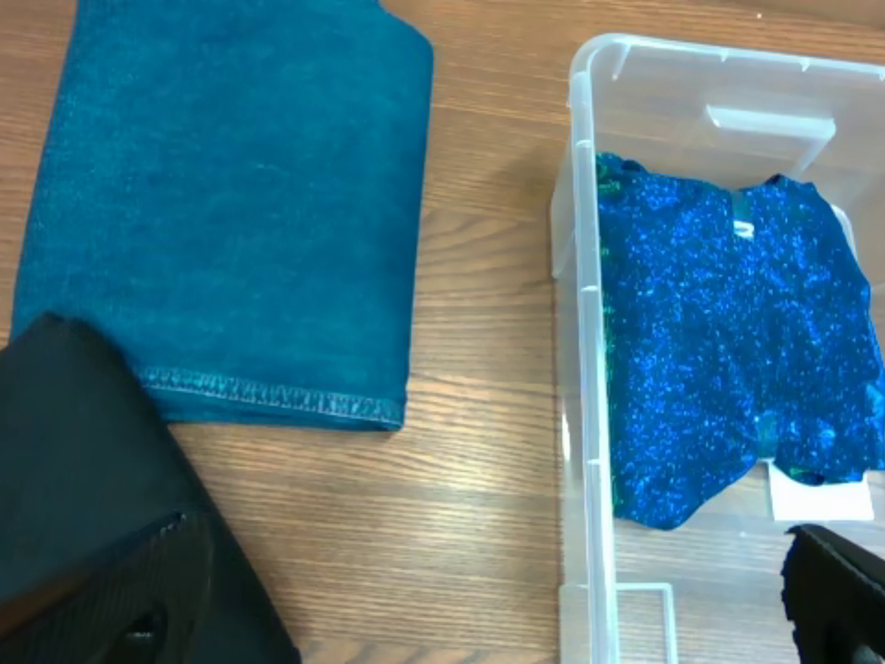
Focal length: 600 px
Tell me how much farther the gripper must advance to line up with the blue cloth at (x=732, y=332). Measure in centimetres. 26.7
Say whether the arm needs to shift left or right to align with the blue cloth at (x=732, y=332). right
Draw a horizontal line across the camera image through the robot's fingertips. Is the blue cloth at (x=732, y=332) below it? no
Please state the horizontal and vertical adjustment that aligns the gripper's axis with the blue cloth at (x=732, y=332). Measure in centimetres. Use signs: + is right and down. (14.9, 9.3)
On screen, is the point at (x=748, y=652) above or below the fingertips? below
